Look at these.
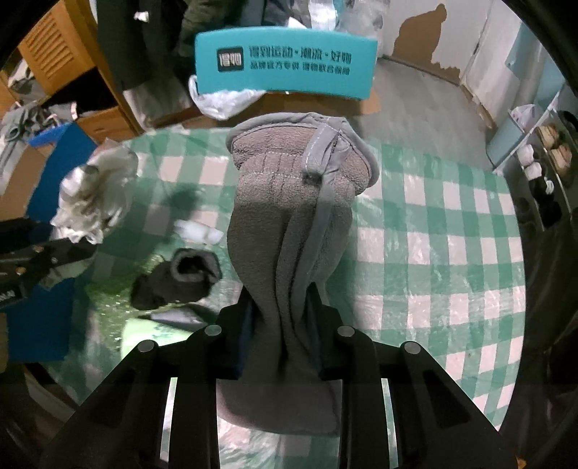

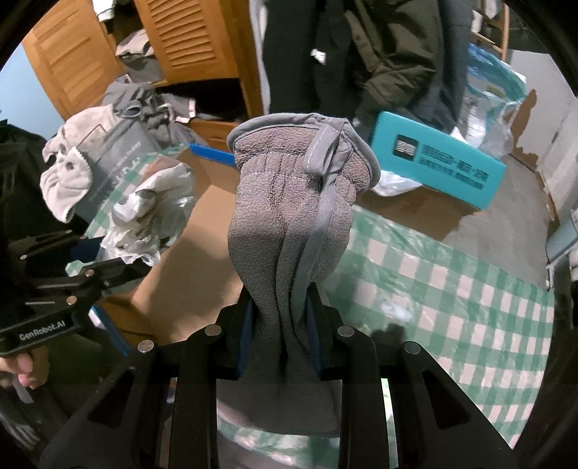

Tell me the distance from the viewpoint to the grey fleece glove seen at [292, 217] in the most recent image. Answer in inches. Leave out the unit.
4.1
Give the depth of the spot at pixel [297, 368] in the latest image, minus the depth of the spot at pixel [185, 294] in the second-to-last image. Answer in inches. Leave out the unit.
-2.8
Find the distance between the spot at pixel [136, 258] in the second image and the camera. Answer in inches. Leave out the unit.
4.7
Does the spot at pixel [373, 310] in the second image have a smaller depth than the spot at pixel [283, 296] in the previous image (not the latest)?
nope
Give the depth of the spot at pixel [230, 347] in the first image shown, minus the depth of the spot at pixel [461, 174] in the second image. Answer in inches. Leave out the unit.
-11.4
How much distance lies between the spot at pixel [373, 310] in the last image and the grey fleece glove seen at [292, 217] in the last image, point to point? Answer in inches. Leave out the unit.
9.6
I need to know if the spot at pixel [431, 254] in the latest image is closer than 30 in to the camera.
yep
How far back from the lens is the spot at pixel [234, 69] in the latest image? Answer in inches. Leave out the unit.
21.5
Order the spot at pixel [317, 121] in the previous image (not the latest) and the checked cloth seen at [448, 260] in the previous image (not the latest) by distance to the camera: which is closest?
spot at pixel [317, 121] in the previous image (not the latest)
